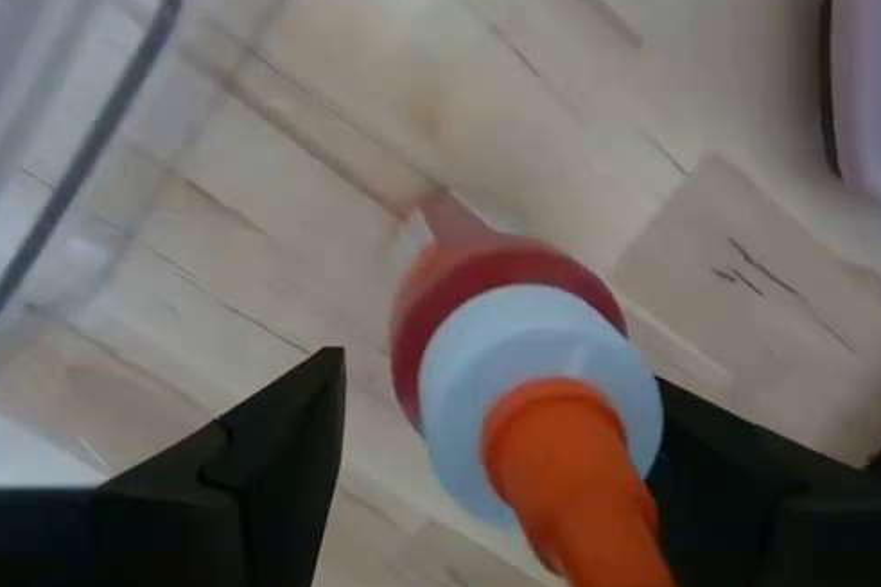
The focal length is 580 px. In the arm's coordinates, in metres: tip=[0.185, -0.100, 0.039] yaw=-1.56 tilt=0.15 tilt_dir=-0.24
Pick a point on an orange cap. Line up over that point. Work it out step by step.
Orange cap: pixel (569, 460)
Going straight down, the gripper lands at: (468, 373)
Offset right in the picture ≈ 0.003 m
Offset up in the picture ≈ 0.011 m (measured in the arm's xy plane; from this camera angle, the point appears below the landing spot)
Picture right, in the arm's axes = (cos(yaw), sin(yaw)) = (cos(-1.56), sin(-1.56)) = (0.011, -1.000)
Picture up, in the arm's axes = (-sin(yaw), cos(yaw)) = (1.000, 0.011)
Move = offset right × picture right + offset up × picture up = 0.003 × (0.011, -1.000) + 0.011 × (1.000, 0.011) = (0.011, -0.003) m
New position = tip + move = (0.185, -0.100) + (0.011, -0.003) = (0.196, -0.103) m
Distance to move = √(0.011² + (-0.003)²) = 0.011 m
Lined up before moving (within 0.02 m)? 0.011 < 0.02, so yes
